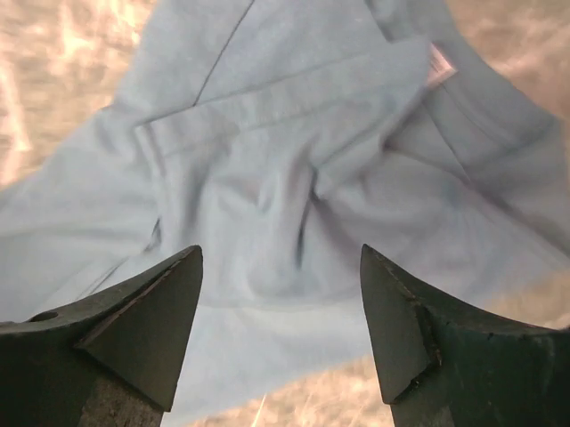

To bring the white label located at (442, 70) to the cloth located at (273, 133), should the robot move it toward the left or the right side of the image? left
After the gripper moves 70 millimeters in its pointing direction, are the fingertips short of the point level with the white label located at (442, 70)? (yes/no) yes
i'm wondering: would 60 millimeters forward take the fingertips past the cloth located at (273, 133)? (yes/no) no
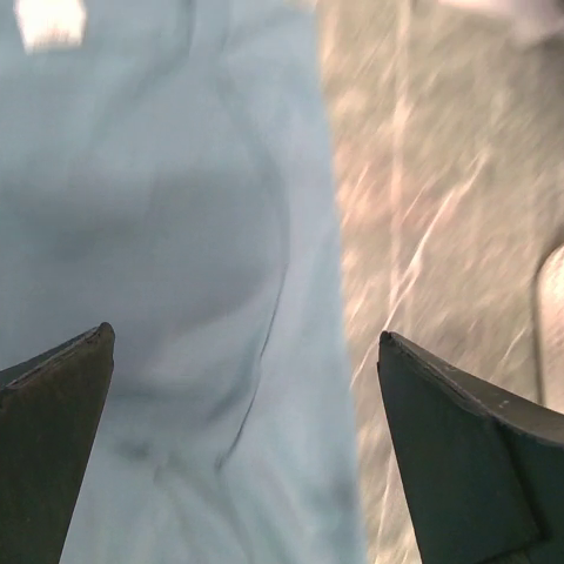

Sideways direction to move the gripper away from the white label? right
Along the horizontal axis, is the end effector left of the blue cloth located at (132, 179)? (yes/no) no
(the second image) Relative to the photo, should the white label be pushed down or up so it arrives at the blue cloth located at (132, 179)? down
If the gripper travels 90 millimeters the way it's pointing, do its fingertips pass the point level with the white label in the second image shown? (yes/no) no
